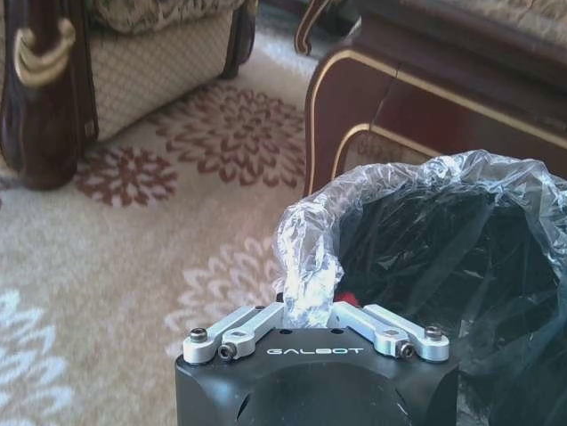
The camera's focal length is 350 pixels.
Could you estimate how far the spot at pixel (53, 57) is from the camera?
54.6 cm

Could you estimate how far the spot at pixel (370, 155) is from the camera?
60.4 cm

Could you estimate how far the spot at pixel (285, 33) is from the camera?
194.8 cm

